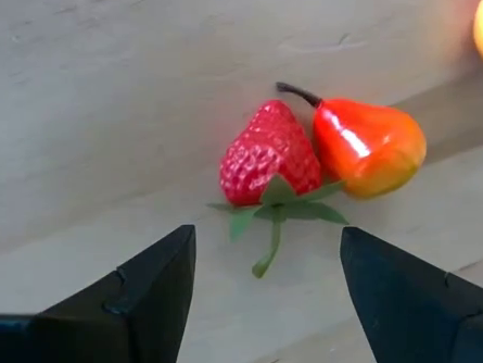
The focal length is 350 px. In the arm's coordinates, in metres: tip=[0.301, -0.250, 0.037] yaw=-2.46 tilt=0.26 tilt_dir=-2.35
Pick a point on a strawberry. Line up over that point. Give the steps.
Strawberry: pixel (263, 156)
Spot straight below the gripper: (247, 216)
Error right in the picture ≈ -0.002 m
Error up in the picture ≈ 0.029 m
Picture right, in the arm's axes = (cos(yaw), sin(yaw)) = (cos(-2.46), sin(-2.46)) = (-0.777, -0.630)
Picture up, in the arm's axes = (-sin(yaw), cos(yaw)) = (0.630, -0.777)
Move = error right · picture right + error up · picture up = -0.002 · (-0.777, -0.630) + 0.029 · (0.630, -0.777) = (0.020, -0.021) m
New position = tip + move = (0.301, -0.250) + (0.020, -0.021) = (0.321, -0.271) m
Distance to move = √(0.020² + (-0.021)²) = 0.029 m
Lined up already (within 0.02 m)? 0.029 ≥ 0.02, so no
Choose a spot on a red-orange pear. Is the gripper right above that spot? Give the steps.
Red-orange pear: pixel (370, 146)
Spot straight below the gripper: (247, 216)
Error right in the picture ≈ 0.030 m
Error up in the picture ≈ 0.029 m
Picture right, in the arm's axes = (cos(yaw), sin(yaw)) = (cos(-2.46), sin(-2.46)) = (-0.777, -0.630)
Picture up, in the arm's axes = (-sin(yaw), cos(yaw)) = (0.630, -0.777)
Move = error right · picture right + error up · picture up = 0.030 · (-0.777, -0.630) + 0.029 · (0.630, -0.777) = (-0.005, -0.041) m
New position = tip + move = (0.301, -0.250) + (-0.005, -0.041) = (0.296, -0.291) m
Distance to move = √((-0.005)² + (-0.041)²) = 0.041 m
Lined up (within 0.02 m)? 0.041 ≥ 0.02, so no
